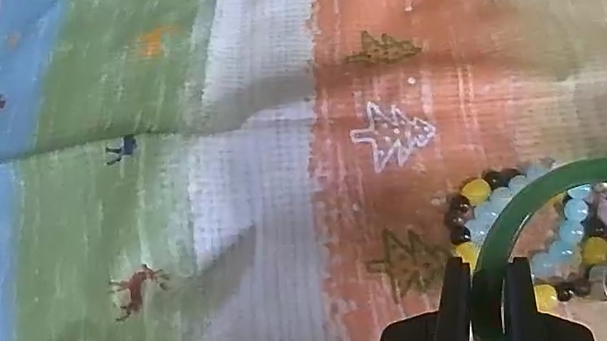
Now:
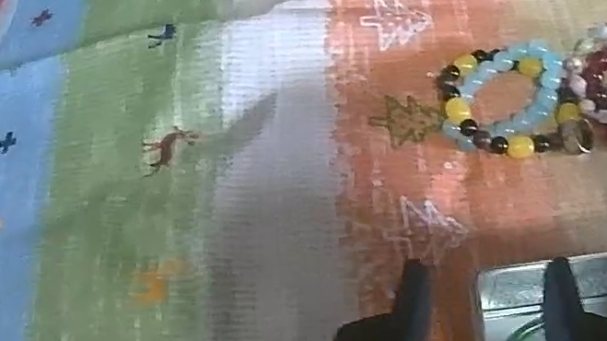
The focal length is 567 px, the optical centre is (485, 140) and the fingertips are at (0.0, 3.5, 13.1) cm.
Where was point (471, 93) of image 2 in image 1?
[483, 229]
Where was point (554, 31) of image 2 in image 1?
[580, 142]
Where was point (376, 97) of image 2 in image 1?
[373, 233]
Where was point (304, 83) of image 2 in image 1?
[287, 216]
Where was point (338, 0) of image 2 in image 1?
[324, 108]
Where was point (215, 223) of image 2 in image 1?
out of view
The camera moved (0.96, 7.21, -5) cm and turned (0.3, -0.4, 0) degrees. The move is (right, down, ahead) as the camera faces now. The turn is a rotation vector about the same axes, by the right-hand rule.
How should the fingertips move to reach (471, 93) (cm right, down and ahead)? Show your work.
Same point in image 1: (483, 229)
Lens distortion: small
With the camera's turn undone = (483, 229) rotated by (-0.3, 0.4, 0) degrees = (487, 232)
Shift in y = 232 - 93 = 139 px
Pixels from centre = 232 - 140 = 92 px
Depth = (focal length * move down - pixels from centre * move ahead) / shift = (567 * 7.21 - 92 * (-5)) / 139 = (4088.07 - (-460)) / 139 = 4548.07 / 139 = 32.7 cm
Right of the camera = (x - centre x) * depth / focal length = (471 - 485) * 32.7 / 567 = -0.8 cm
Down from the camera = (y - centre y) * depth / focal length = (93 - 140) * 32.7 / 567 = -2.7 cm
From the fingertips = (right, down, depth) - fingertips = (-0.8, -2.7, 32.7) - (0.0, 3.5, 13.1) = (-0.8, -6.2, 19.6) cm
If I closed now, would that point be between the fingertips? no
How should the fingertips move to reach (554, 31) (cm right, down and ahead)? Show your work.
Same point in image 1: (580, 142)
Lens distortion: small
With the camera's turn undone = (580, 142) rotated by (-0.3, 0.4, 0) degrees = (584, 145)
Shift in y = 145 - 31 = 114 px
Pixels from centre = 145 - 140 = 5 px
Depth = (focal length * move down - pixels from centre * move ahead) / shift = (567 * 7.21 - 5 * (-5)) / 114 = (4088.07 - (-25)) / 114 = 4113.07 / 114 = 36.1 cm
Right of the camera = (x - centre x) * depth / focal length = (554 - 485) * 36.1 / 567 = 4.4 cm
Down from the camera = (y - centre y) * depth / focal length = (31 - 140) * 36.1 / 567 = -6.9 cm
From the fingertips = (right, down, depth) - fingertips = (4.4, -6.9, 36.1) - (0.0, 3.5, 13.1) = (4.4, -10.4, 23.0) cm
If I closed now, would that point be between the fingertips? no
